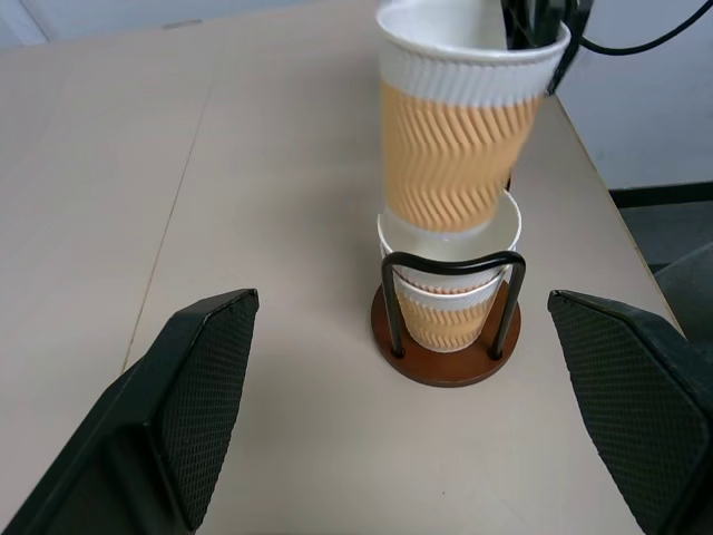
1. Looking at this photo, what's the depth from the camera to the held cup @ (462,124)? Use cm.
15.8 centimeters
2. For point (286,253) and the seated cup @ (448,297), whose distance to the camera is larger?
point (286,253)
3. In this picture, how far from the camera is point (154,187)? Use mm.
438 millimeters
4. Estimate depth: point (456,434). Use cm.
27.3 centimeters
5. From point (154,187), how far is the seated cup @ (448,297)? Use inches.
13.6 inches
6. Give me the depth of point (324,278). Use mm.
347 millimeters
